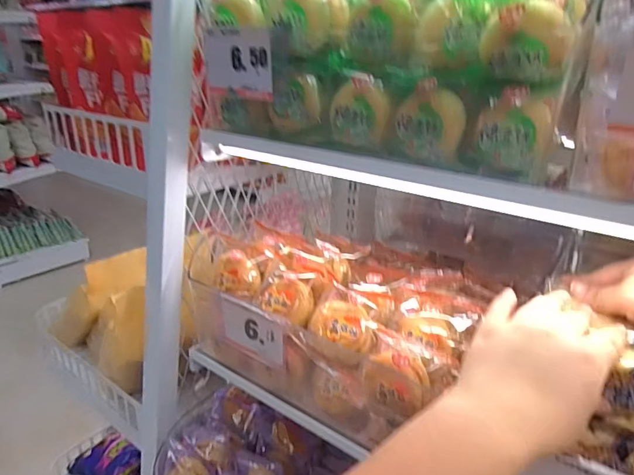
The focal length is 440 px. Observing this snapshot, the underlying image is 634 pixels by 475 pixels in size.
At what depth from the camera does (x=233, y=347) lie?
1.529 ft

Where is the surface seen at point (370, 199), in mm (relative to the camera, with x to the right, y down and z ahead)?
(90, -64, 747)

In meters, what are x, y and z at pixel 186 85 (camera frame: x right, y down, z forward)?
(-0.134, -0.156, 0.453)

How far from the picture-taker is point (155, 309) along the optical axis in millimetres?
506

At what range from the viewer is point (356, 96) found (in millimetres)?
347

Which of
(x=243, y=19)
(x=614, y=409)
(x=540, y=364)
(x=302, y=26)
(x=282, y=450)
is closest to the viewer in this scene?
(x=540, y=364)

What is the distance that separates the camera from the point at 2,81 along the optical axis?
5.237 feet

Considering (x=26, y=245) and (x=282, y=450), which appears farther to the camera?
(x=26, y=245)

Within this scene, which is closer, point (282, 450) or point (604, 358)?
point (604, 358)

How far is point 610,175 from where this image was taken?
26.7 cm

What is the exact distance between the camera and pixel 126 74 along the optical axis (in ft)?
1.607

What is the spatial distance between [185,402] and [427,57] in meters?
0.501

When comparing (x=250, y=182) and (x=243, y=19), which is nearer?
(x=243, y=19)

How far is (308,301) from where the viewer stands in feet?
1.408

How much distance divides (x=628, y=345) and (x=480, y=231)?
499 millimetres

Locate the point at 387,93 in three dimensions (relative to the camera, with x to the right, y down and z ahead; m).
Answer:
(0.054, -0.111, 0.339)

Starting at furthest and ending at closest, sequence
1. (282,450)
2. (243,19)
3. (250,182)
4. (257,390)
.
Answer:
(250,182) > (282,450) > (257,390) > (243,19)

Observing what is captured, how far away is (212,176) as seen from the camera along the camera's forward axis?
0.543 meters

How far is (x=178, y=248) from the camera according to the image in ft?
1.625

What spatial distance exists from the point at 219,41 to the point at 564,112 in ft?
0.946

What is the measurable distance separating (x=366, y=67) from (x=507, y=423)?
27.1cm

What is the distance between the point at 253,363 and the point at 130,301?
0.561 feet

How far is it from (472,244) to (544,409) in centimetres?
59.2
